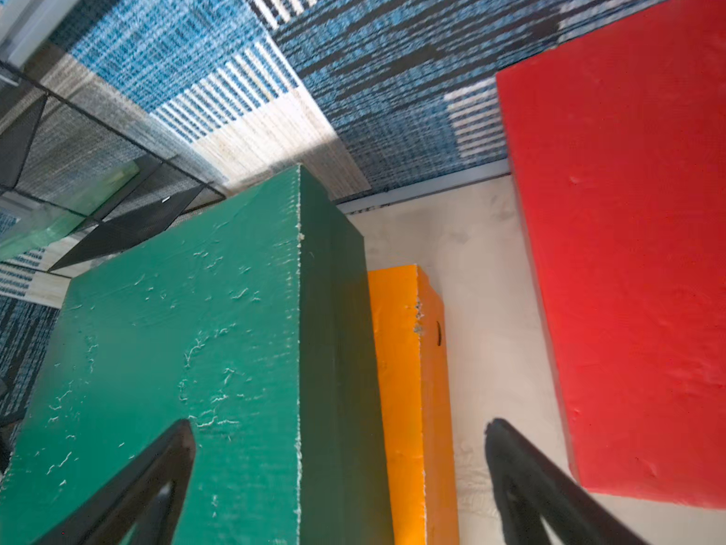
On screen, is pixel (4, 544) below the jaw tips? yes
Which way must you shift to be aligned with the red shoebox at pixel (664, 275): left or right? right
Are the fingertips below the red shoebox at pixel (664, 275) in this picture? yes
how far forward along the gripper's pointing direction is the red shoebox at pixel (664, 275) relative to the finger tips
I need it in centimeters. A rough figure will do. 12
